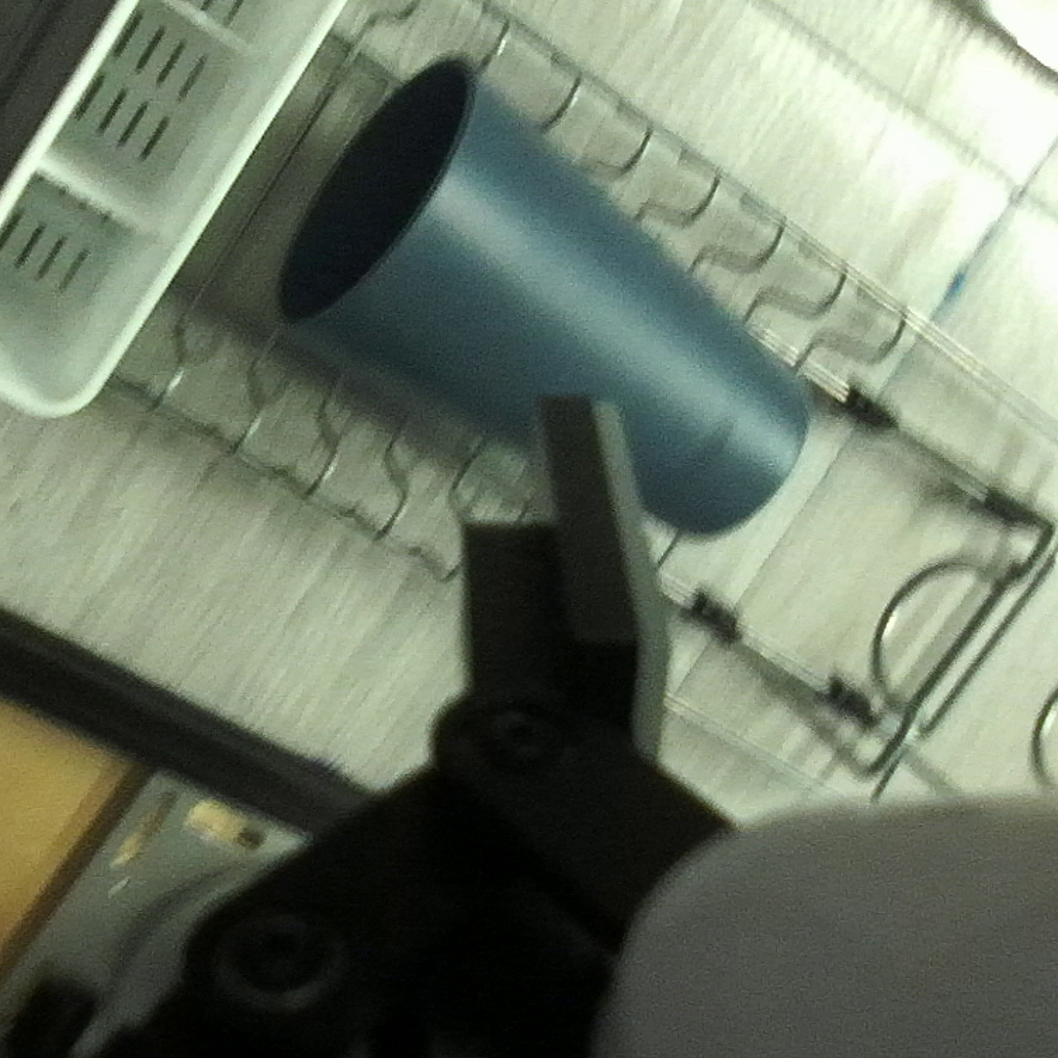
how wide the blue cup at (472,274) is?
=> 72 mm
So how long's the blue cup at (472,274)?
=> 161 mm
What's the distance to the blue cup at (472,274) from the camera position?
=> 393 mm
